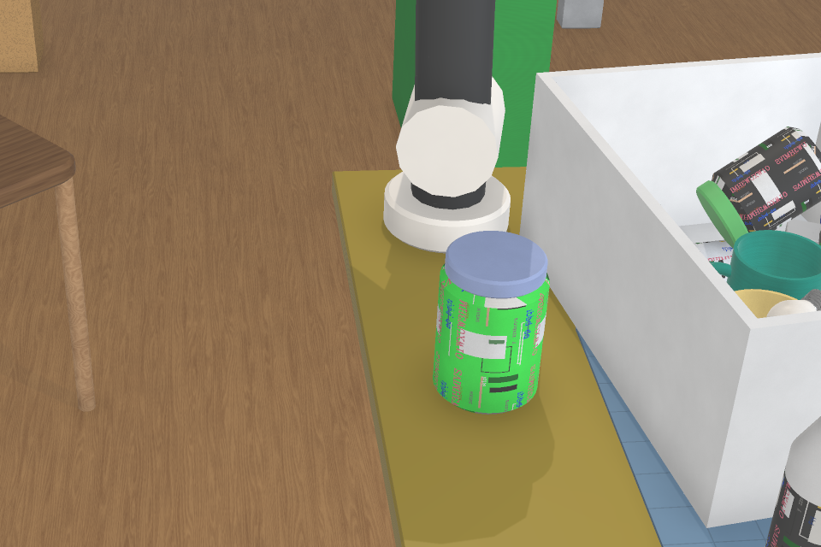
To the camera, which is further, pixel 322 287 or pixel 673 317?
pixel 322 287

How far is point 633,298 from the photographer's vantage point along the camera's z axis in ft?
3.354

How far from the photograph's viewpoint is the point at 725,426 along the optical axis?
89.7cm

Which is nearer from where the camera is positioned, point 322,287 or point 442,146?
point 442,146

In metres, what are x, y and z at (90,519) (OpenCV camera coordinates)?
(-0.477, 0.366, 2.000)

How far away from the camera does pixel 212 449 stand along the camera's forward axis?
2148mm

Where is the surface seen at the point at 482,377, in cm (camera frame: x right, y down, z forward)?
(5.5, 7.9, 101.7)

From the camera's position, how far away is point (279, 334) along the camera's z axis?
2.425 metres

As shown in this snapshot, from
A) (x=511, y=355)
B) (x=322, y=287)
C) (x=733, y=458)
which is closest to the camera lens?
(x=733, y=458)

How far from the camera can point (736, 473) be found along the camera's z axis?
0.919 meters

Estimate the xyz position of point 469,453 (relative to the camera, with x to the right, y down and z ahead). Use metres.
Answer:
(0.044, 0.134, 1.002)

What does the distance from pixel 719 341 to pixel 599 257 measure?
0.659ft

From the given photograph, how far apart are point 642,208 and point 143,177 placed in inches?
80.96

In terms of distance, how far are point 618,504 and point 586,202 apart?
0.852 feet

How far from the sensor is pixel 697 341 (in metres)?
0.925

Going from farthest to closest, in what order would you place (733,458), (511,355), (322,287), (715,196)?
1. (322,287)
2. (715,196)
3. (511,355)
4. (733,458)

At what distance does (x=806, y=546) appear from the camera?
83.7cm

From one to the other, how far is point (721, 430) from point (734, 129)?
1.416 ft

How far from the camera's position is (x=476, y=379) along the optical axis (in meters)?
1.019

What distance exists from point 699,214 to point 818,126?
139 mm

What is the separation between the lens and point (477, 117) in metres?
1.172

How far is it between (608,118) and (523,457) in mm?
357

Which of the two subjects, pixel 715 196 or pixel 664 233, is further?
pixel 715 196
